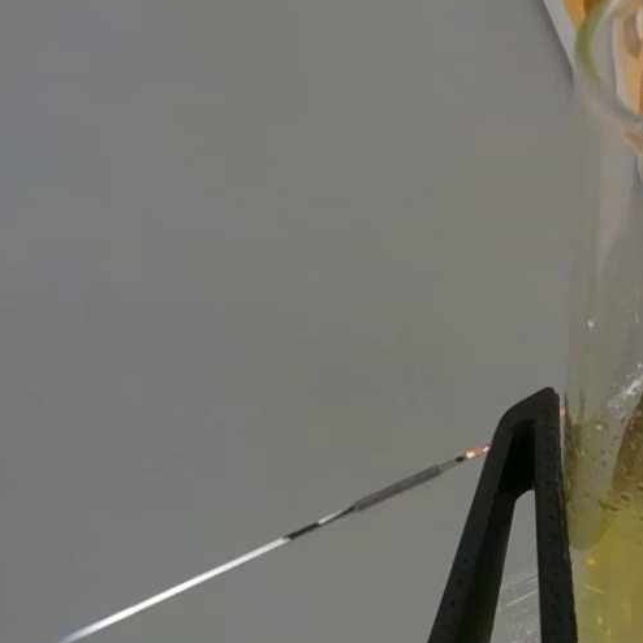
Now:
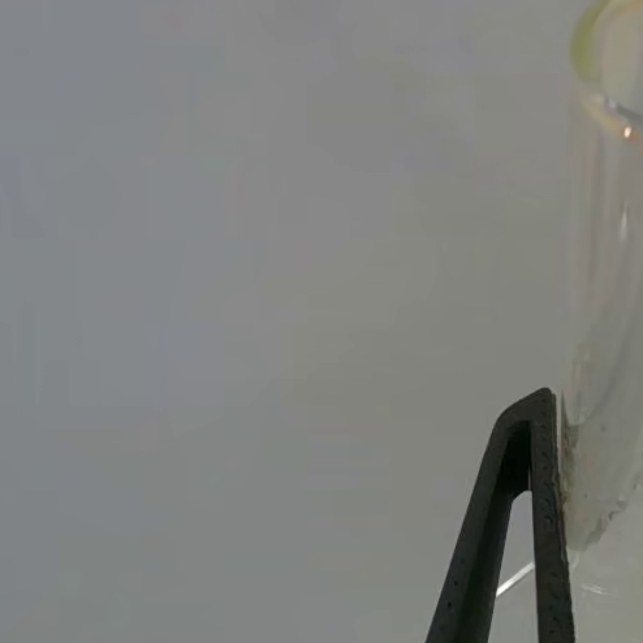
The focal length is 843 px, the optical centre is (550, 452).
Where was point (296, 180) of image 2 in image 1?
[136, 87]
